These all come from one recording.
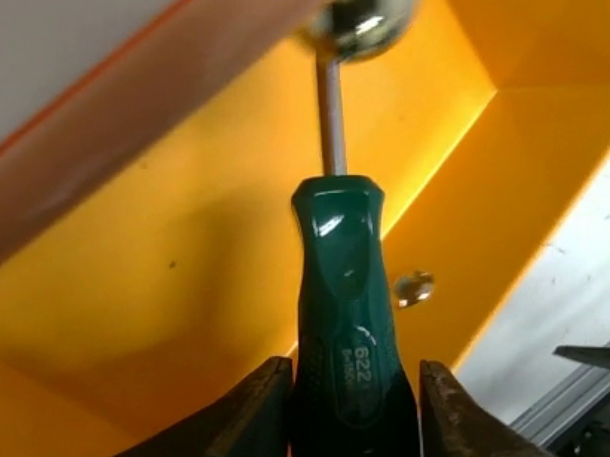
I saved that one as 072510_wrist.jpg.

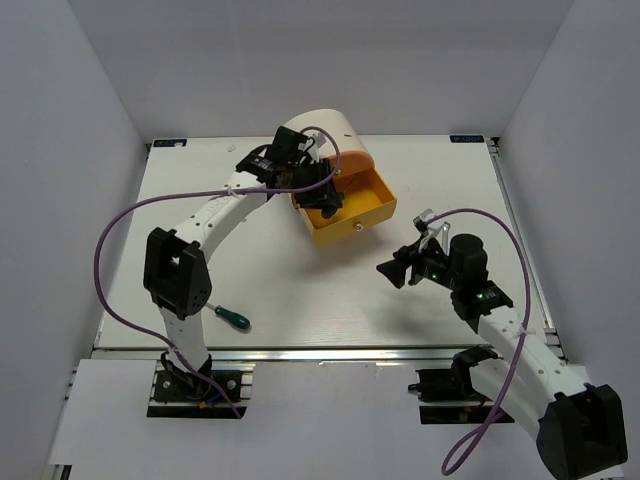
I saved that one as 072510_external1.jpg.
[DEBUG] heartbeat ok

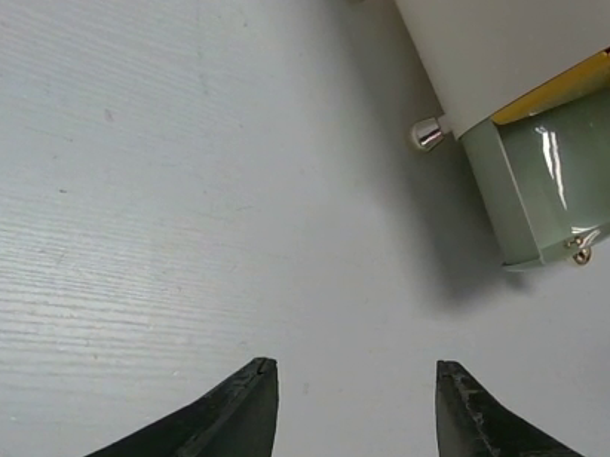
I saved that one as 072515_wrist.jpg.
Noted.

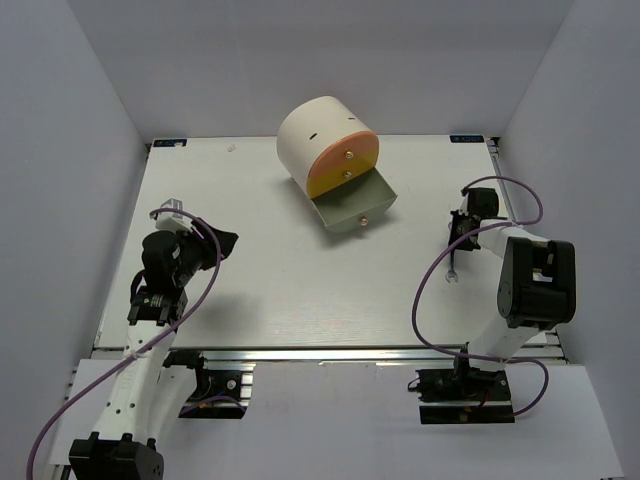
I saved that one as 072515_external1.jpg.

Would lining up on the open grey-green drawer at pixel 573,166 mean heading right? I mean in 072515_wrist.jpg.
yep

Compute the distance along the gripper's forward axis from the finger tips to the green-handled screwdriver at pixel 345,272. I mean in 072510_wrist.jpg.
The fingertips would come level with the green-handled screwdriver at pixel 345,272 after a forward move of 0.6 cm.

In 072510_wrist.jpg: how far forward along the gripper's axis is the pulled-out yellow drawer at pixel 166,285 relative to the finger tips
Looking down the gripper's axis, the fingertips are behind the pulled-out yellow drawer at pixel 166,285 by 4.9 cm.

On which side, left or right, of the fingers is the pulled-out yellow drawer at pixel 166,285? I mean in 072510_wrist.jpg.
To center on the pulled-out yellow drawer at pixel 166,285, the arm must translate left.

